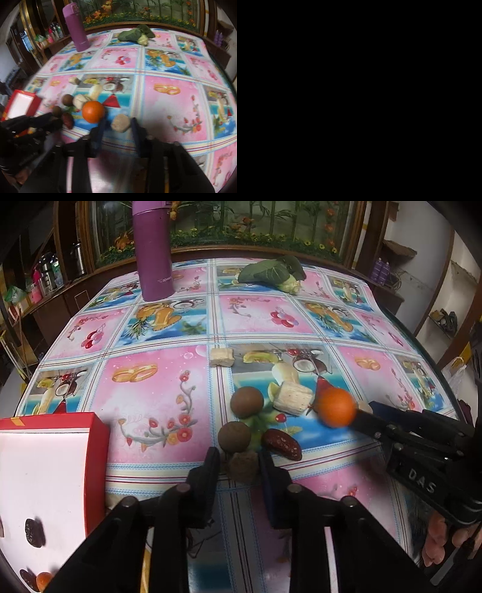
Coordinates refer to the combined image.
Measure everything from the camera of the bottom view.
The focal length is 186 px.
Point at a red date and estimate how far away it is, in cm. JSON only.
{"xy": [282, 444], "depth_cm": 12.3}
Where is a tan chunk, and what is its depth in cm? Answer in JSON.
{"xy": [242, 466], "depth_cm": 11.6}
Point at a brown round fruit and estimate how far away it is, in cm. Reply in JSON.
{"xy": [234, 437], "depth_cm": 12.2}
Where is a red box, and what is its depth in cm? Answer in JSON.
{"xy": [96, 442], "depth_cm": 10.5}
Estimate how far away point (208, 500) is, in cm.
7.8
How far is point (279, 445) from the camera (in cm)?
12.3
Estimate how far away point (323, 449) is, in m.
0.137
